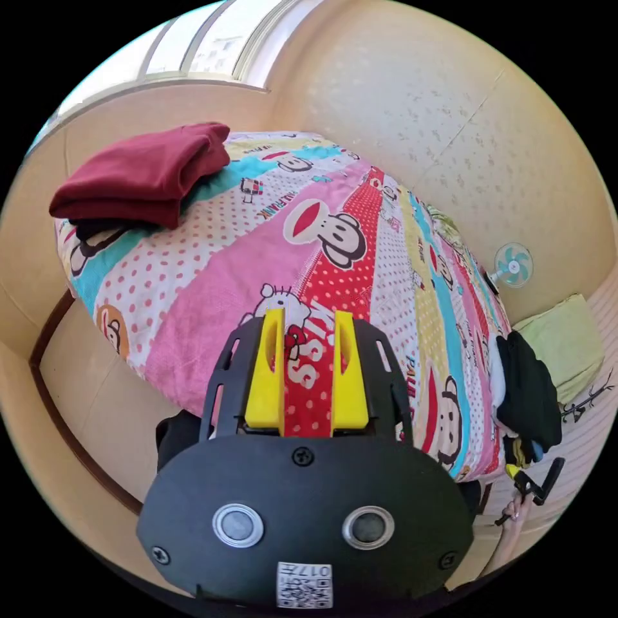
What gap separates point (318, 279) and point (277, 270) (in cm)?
6.5

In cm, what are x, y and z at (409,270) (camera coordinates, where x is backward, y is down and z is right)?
(-44.2, -12.2, 26.2)

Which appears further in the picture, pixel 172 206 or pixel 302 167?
pixel 302 167

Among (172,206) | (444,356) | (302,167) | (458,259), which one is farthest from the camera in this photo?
(458,259)

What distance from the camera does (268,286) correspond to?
23.1cm

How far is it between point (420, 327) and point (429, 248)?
51.0 centimetres

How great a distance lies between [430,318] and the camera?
0.382 meters

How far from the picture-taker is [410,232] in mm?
620

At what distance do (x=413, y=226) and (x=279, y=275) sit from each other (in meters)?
0.756

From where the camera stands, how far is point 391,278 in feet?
1.245

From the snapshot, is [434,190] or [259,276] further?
[434,190]

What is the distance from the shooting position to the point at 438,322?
0.395 metres

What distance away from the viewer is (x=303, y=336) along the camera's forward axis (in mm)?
211

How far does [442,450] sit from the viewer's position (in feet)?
0.731

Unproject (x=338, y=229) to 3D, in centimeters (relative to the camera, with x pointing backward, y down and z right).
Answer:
(-39.5, -20.0, 6.2)

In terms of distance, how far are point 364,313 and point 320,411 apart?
16.3cm

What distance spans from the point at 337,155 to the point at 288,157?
0.601 m

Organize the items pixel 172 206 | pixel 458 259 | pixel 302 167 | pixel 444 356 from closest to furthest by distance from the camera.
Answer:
pixel 172 206 → pixel 444 356 → pixel 302 167 → pixel 458 259

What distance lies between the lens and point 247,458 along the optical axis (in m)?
0.044

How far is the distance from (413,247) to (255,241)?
0.547 meters

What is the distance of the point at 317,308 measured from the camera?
0.245 metres

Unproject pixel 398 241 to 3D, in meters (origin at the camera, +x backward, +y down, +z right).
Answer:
(-0.515, -0.237, 0.275)

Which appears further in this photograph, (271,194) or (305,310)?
(271,194)
